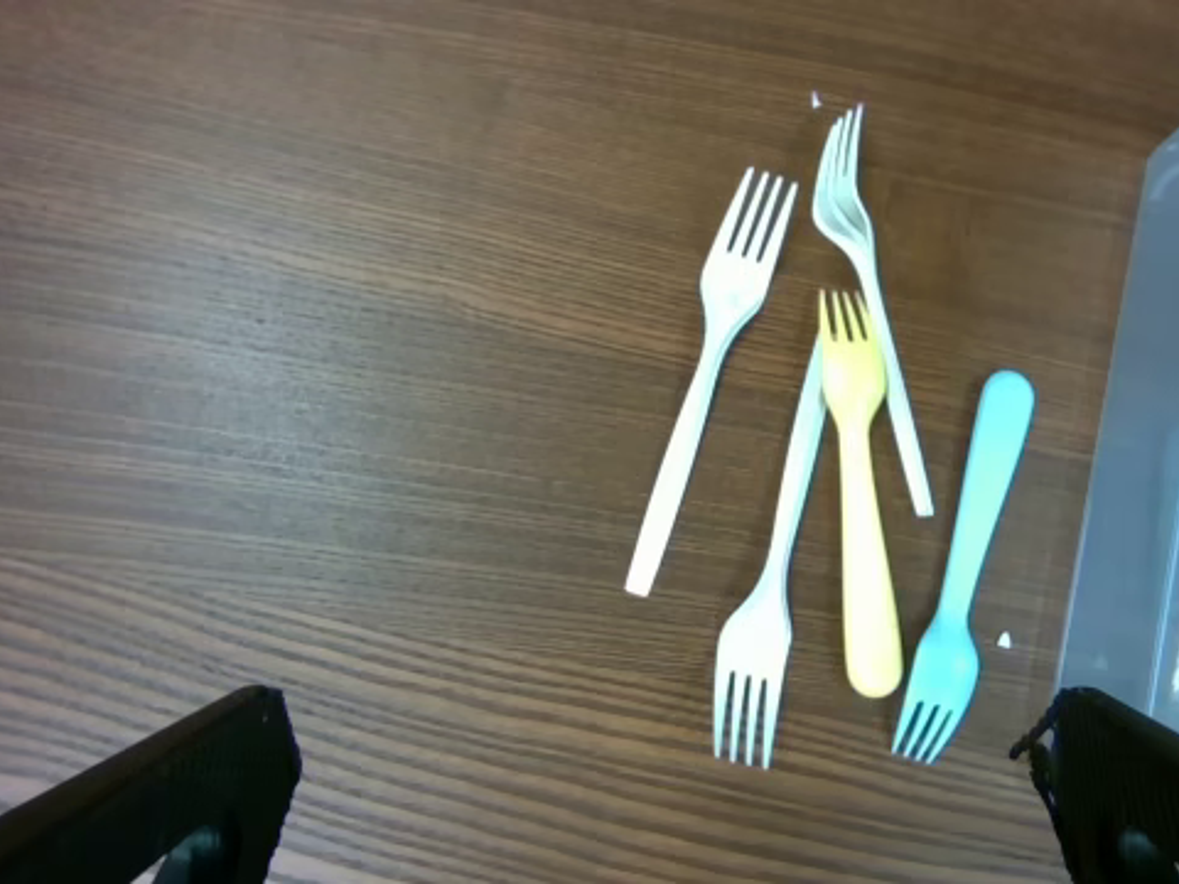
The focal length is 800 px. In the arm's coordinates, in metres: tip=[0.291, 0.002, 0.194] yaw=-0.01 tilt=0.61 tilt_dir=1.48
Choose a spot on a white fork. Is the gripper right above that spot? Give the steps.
White fork: pixel (743, 256)
Spot straight below the gripper: (639, 615)
Error right in the image ≈ 0.039 m
Error up in the image ≈ 0.141 m
Image right, in the arm's axes = (cos(yaw), sin(yaw)) = (cos(-0.01), sin(-0.01)) = (1.000, -0.010)
Image up, in the arm's axes = (-sin(yaw), cos(yaw)) = (0.010, 1.000)
Move = error right · image right + error up · image up = 0.039 · (1.000, -0.010) + 0.141 · (0.010, 1.000) = (0.040, 0.141) m
New position = tip + move = (0.291, 0.002) + (0.040, 0.141) = (0.331, 0.143) m
Distance to move = √(0.040² + 0.141²) = 0.147 m
Lined up (within 0.02 m)? 0.147 ≥ 0.02, so no
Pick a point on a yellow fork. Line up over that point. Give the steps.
Yellow fork: pixel (853, 354)
Spot straight below the gripper: (639, 615)
Error right in the image ≈ 0.082 m
Error up in the image ≈ 0.101 m
Image right, in the arm's axes = (cos(yaw), sin(yaw)) = (cos(-0.01), sin(-0.01)) = (1.000, -0.010)
Image up, in the arm's axes = (-sin(yaw), cos(yaw)) = (0.010, 1.000)
Move = error right · image right + error up · image up = 0.082 · (1.000, -0.010) + 0.101 · (0.010, 1.000) = (0.083, 0.100) m
New position = tip + move = (0.291, 0.002) + (0.083, 0.100) = (0.374, 0.102) m
Distance to move = √(0.083² + 0.100²) = 0.130 m
Lined up already (within 0.02 m)? 0.130 ≥ 0.02, so no
